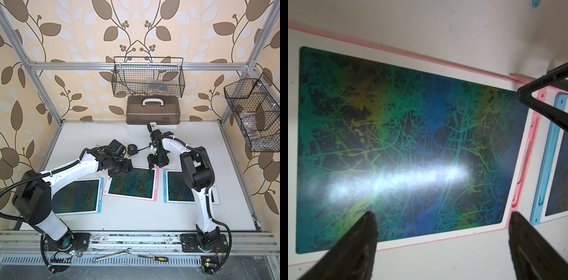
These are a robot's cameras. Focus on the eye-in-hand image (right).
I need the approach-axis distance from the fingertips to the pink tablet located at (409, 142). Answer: 0.085 meters or so.
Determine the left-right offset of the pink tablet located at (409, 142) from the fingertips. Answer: Roughly 0.032 meters left for the pink tablet located at (409, 142).
